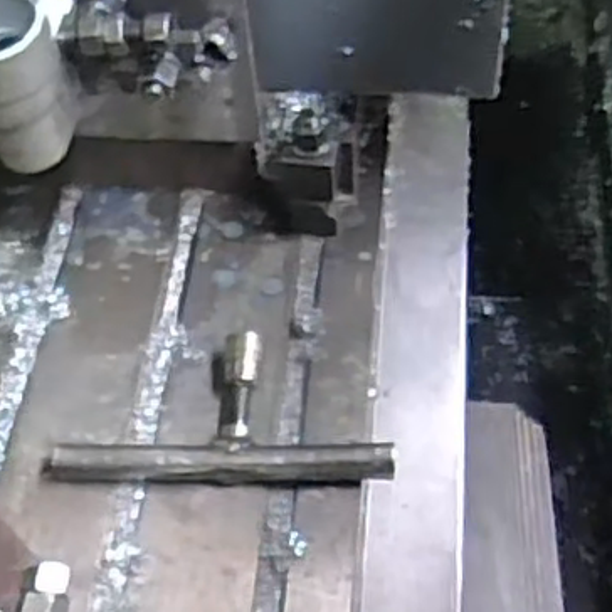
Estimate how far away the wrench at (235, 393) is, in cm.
75.4
